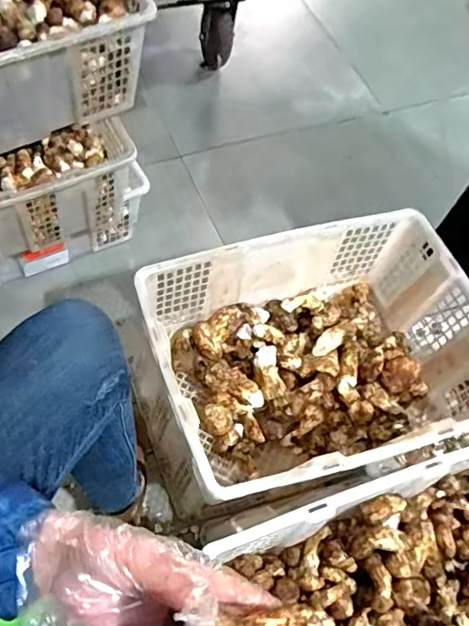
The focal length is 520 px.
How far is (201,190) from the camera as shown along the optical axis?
4.080ft

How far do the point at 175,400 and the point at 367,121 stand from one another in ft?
3.157

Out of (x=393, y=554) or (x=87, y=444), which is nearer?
(x=87, y=444)

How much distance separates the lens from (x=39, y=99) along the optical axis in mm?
782

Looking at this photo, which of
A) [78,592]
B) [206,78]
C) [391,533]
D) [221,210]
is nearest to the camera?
[78,592]

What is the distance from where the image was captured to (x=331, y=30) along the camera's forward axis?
1576mm

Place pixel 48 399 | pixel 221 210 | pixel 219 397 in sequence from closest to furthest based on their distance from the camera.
1. pixel 48 399
2. pixel 219 397
3. pixel 221 210

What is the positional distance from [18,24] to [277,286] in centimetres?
53.5

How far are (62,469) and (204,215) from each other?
816mm

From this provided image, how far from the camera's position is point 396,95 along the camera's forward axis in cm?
157.3

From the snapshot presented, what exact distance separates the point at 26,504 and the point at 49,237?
2.180 feet

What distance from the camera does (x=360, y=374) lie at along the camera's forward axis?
87.4 centimetres

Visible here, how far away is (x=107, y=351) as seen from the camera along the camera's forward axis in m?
0.531

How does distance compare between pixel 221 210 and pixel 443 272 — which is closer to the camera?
pixel 443 272

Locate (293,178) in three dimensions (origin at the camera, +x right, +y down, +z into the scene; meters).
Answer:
(0.117, -0.280, 1.224)

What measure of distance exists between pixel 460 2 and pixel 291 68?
0.516 metres

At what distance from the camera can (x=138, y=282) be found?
0.740 meters

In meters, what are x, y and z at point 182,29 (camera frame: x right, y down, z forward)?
(-0.139, -0.666, 1.353)

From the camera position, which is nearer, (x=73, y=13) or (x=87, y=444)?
(x=87, y=444)

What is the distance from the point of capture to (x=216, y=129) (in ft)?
4.643

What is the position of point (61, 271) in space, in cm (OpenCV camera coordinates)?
(-38.0, -8.6, 111.9)

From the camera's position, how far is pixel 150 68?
1418 mm

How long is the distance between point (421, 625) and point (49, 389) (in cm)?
51.3
